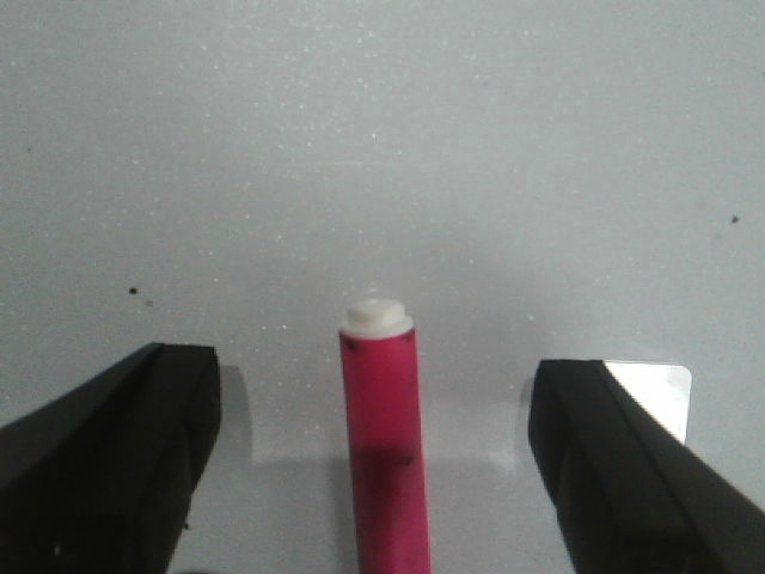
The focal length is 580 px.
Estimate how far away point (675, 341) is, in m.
0.132
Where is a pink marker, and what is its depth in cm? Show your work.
Position in the image: (378, 343)
Opposite edges: (349, 439), (419, 435)
Size in pixels = √((419 - 349)² + (439 - 435)²) = 70 px
Physical size ≈ 1.5 cm
Depth = focal length × physical size / size in pixels = 580 × 1.5 / 70 = 12.4 cm
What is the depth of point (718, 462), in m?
0.135
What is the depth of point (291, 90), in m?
0.126
